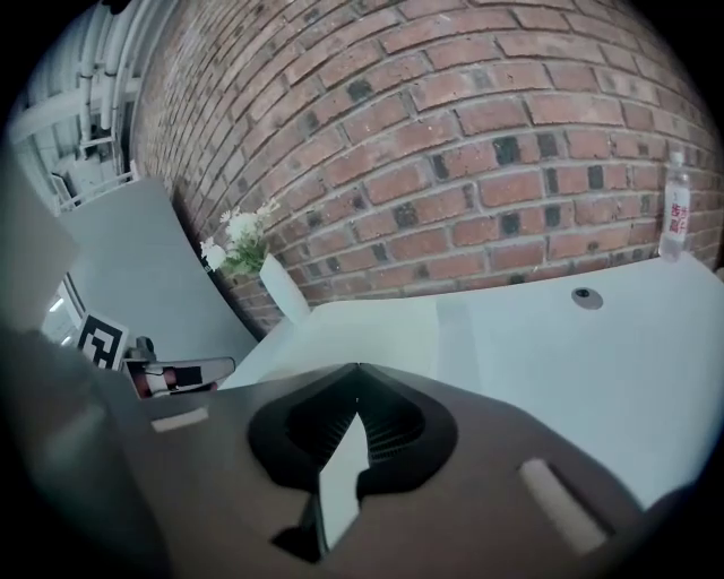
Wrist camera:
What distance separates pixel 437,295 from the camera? About 34.0 cm
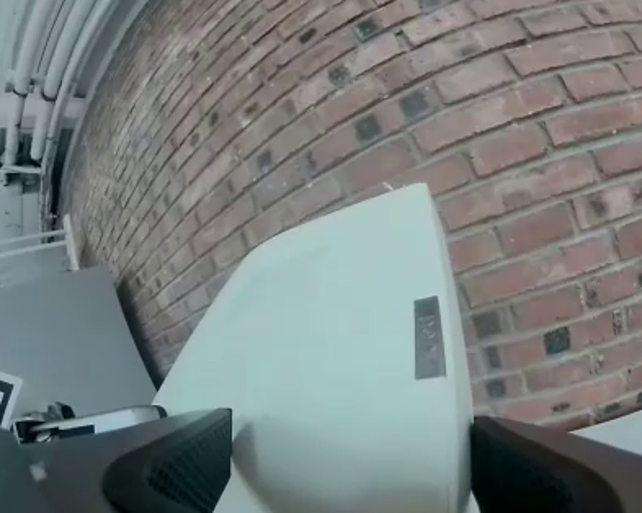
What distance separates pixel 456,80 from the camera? About 30.1 cm
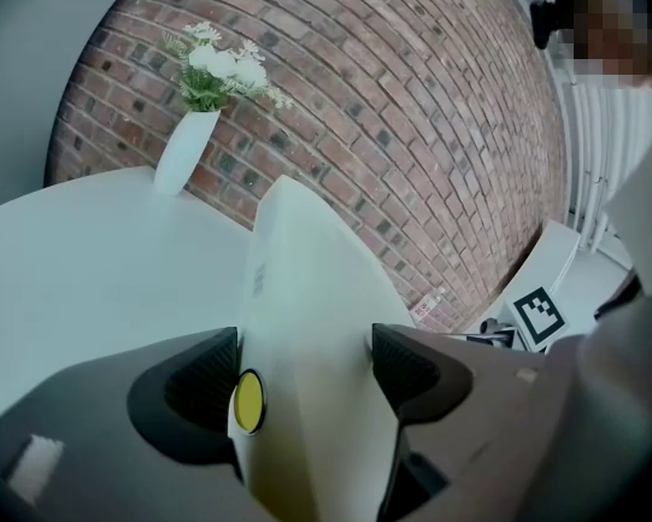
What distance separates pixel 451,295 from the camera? About 87.6 cm
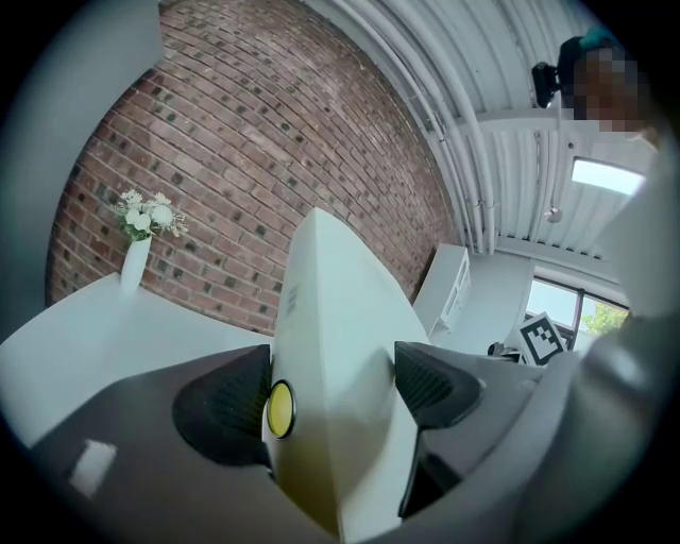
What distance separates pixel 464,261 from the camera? About 124.3 cm
